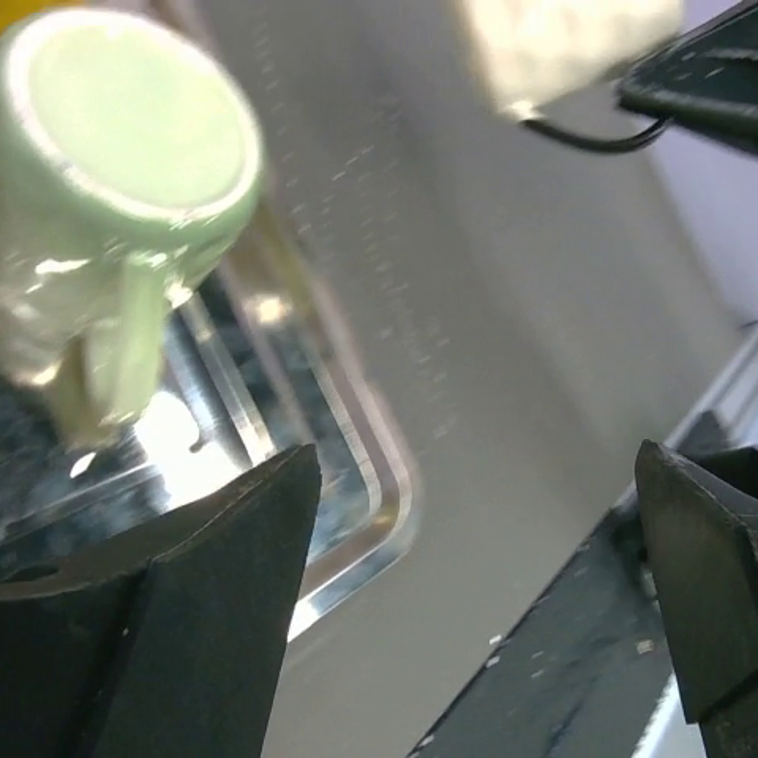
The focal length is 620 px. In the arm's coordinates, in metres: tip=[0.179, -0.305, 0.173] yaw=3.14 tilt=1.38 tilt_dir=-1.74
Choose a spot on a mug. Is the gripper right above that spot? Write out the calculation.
Mug: at (112, 177)
Spot straight below the gripper: (233, 547)
Error right in the image: about -0.086 m
Error up in the image: about 0.082 m
Image right, in the arm's axes = (cos(yaw), sin(yaw)) = (cos(3.14), sin(3.14)) = (-1.000, 0.002)
Image up, in the arm's axes = (-sin(yaw), cos(yaw)) = (-0.002, -1.000)
Move = error right * image right + error up * image up = -0.086 * (-1.000, 0.002) + 0.082 * (-0.002, -1.000) = (0.086, -0.082) m
Target = tip + move = (0.179, -0.305) + (0.086, -0.082) = (0.265, -0.387) m
Distance to move = sqrt(0.086^2 + (-0.082)^2) = 0.119 m
Lined up (within 0.02 m)? 0.119 >= 0.02, so no
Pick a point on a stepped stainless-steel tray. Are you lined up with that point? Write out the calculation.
Stepped stainless-steel tray: at (264, 379)
Spot straight below the gripper: (233, 547)
Error right in the image: about 0.000 m
Error up in the image: about 0.076 m
Image right, in the arm's axes = (cos(yaw), sin(yaw)) = (cos(3.14), sin(3.14)) = (-1.000, 0.002)
Image up, in the arm's axes = (-sin(yaw), cos(yaw)) = (-0.002, -1.000)
Move = error right * image right + error up * image up = 0.000 * (-1.000, 0.002) + 0.076 * (-0.002, -1.000) = (0.000, -0.076) m
Target = tip + move = (0.179, -0.305) + (0.000, -0.076) = (0.179, -0.381) m
Distance to move = sqrt(0.000^2 + (-0.076)^2) = 0.076 m
Lined up (within 0.02 m)? 0.076 >= 0.02, so no
